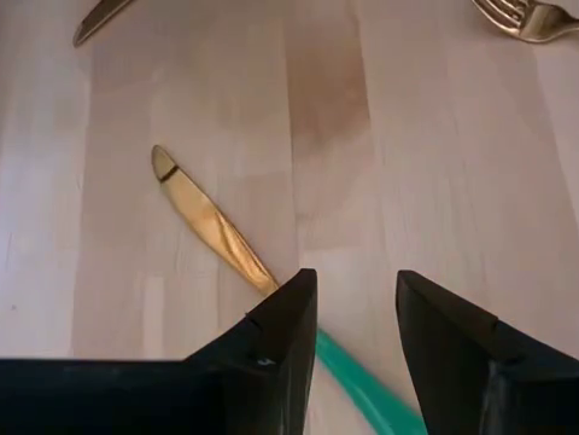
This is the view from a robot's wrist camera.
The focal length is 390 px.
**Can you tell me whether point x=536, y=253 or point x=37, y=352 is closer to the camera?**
point x=536, y=253

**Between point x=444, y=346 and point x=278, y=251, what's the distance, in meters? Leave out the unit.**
0.157

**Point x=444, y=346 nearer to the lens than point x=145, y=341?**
Yes

